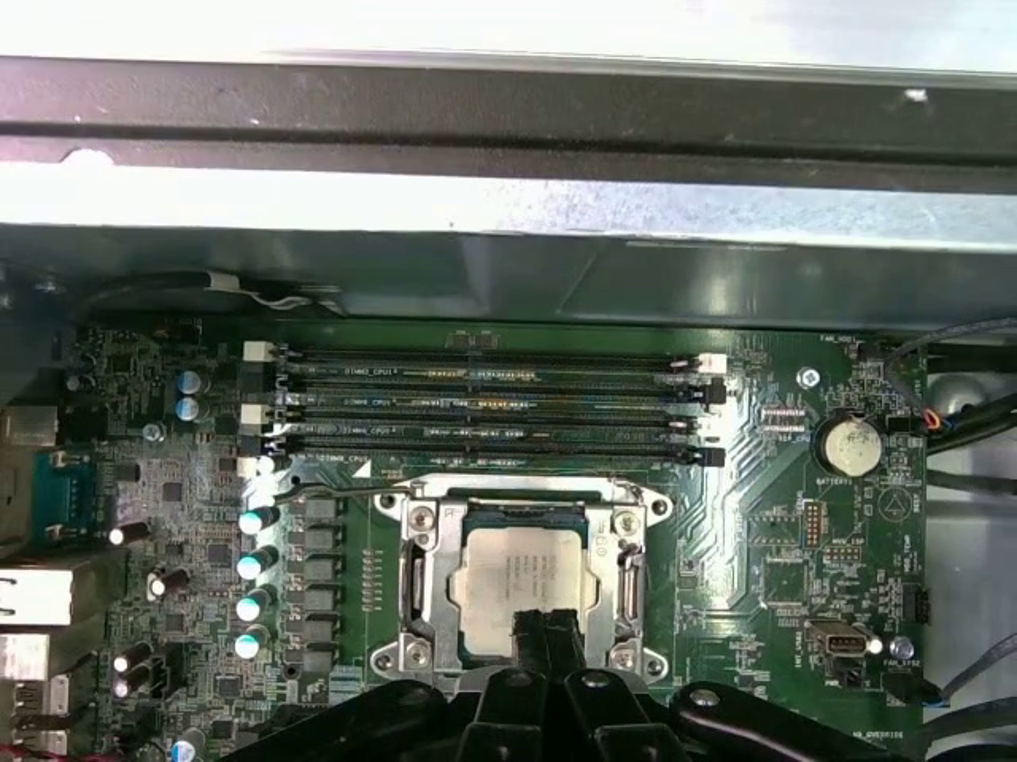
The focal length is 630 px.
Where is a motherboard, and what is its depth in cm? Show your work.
Position in the image: (334, 500)
Edge pixels: (37, 542), (923, 524)
Apparent size = √((923 − 37)² + (542 − 524)²) = 886 px
Actual size ≈ 30.8 cm
Distance = focal length × actual size / apparent size = 630 × 30.8 / 886 = 21.9 cm
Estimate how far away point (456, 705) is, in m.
0.11
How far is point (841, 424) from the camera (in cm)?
21.9
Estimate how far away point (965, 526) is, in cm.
24.1
